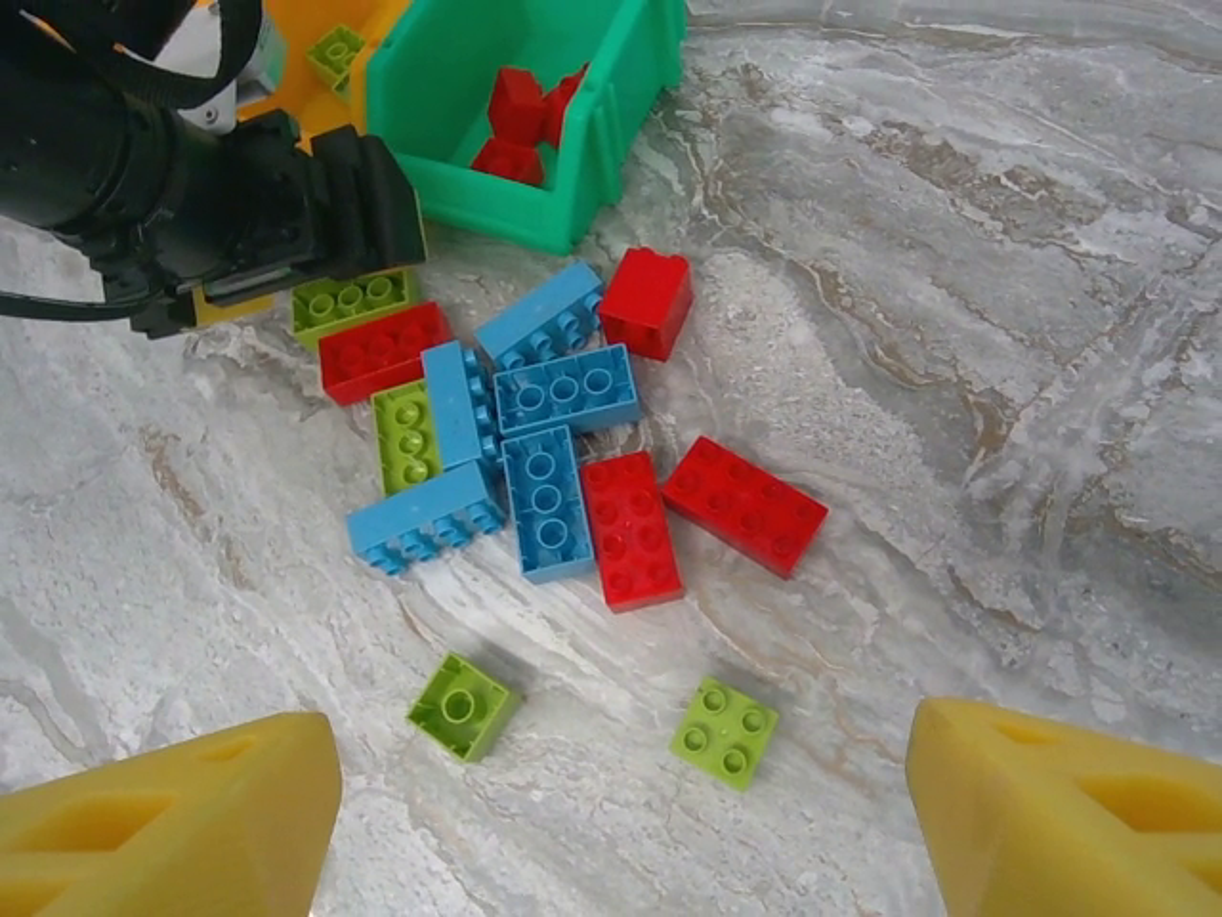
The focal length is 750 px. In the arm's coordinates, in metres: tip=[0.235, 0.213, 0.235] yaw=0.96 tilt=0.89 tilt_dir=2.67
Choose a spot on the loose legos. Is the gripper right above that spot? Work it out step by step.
Loose legos: at (554, 440)
Spot straight below the gripper: (719, 786)
Error right in the image: about -0.063 m
Error up in the image: about 0.145 m
Image right, in the arm's axes = (cos(yaw), sin(yaw)) = (cos(0.96), sin(0.96)) = (0.574, 0.819)
Image up, in the arm's axes = (-sin(yaw), cos(yaw)) = (-0.819, 0.574)
Move = error right * image right + error up * image up = -0.063 * (0.574, 0.819) + 0.145 * (-0.819, 0.574) = (-0.155, 0.032) m
New position = tip + move = (0.235, 0.213) + (-0.155, 0.032) = (0.080, 0.245) m
Length of the move = sqrt((-0.155)^2 + 0.032^2) = 0.158 m
Lined up (within 0.02 m)? 0.158 >= 0.02, so no
